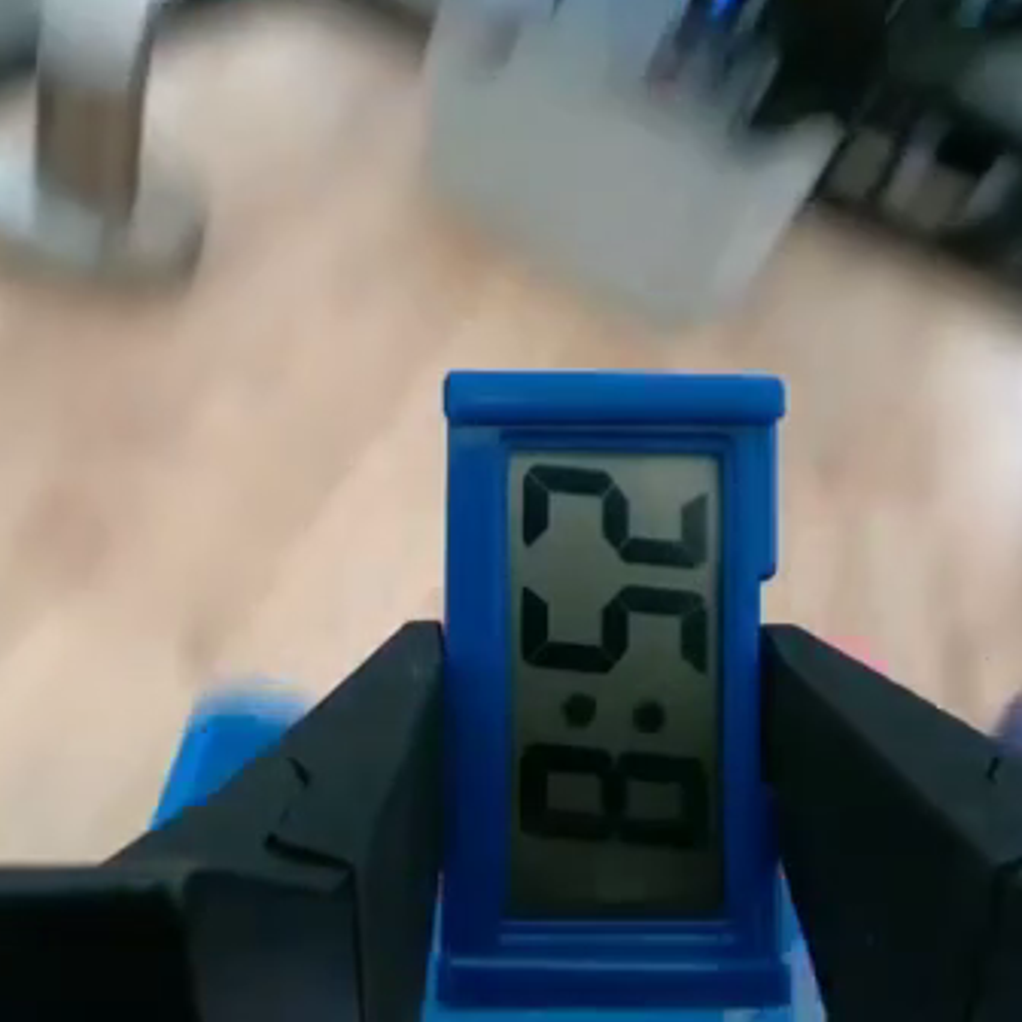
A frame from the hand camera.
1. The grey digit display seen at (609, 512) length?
4.5 centimetres
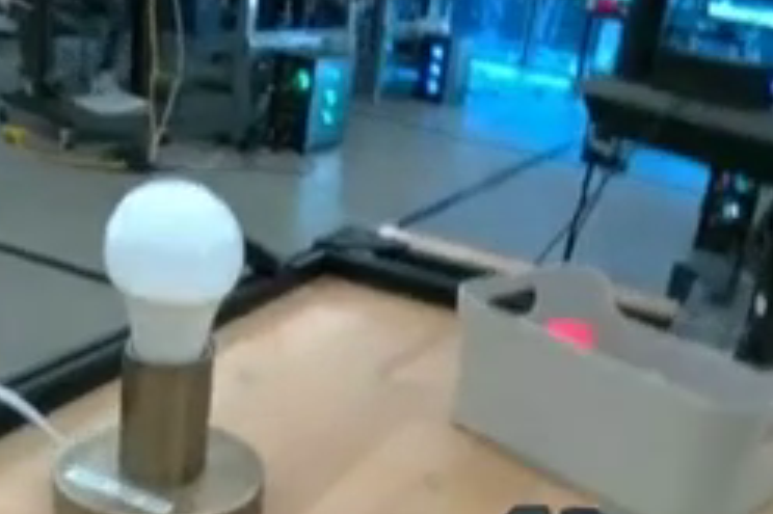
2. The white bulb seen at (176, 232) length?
7.8 centimetres
